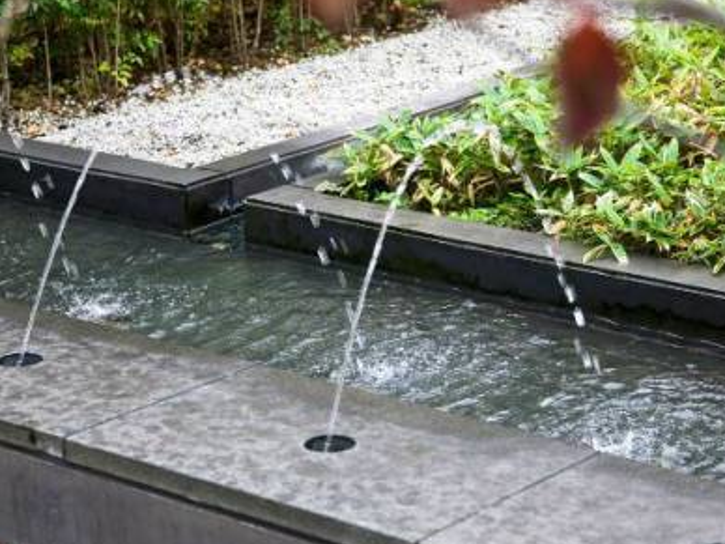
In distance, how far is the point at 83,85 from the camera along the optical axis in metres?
9.97

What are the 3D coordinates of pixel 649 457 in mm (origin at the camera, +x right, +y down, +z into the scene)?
(834, 538, 5075)

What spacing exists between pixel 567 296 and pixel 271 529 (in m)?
2.56

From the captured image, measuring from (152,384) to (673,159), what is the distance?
9.47ft

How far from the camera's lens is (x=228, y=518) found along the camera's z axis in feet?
13.6

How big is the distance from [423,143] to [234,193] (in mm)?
928

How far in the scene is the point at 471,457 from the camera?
14.0 feet

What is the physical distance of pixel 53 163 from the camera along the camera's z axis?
8169 mm

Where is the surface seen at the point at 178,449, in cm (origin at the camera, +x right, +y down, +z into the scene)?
(-46, 44, 434)

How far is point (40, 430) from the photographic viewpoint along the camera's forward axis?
451 centimetres

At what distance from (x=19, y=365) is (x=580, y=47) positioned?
411 cm

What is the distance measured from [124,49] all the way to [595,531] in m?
6.91

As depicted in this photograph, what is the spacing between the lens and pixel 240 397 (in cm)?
470

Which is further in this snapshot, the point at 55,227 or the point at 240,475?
the point at 55,227

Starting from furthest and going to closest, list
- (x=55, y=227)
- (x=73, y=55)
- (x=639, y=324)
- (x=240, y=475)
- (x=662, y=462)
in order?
1. (x=73, y=55)
2. (x=55, y=227)
3. (x=639, y=324)
4. (x=662, y=462)
5. (x=240, y=475)

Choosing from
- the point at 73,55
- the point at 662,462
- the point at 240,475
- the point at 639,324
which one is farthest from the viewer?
the point at 73,55

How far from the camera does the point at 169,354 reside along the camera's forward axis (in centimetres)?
508

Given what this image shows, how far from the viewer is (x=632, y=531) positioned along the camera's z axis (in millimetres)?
3778

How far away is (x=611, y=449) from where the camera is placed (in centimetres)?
513

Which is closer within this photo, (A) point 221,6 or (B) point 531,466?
(B) point 531,466

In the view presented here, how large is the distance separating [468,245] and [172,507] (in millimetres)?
2628

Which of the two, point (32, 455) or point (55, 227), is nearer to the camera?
point (32, 455)

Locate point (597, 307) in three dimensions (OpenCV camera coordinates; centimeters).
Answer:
(85, 13, 632)
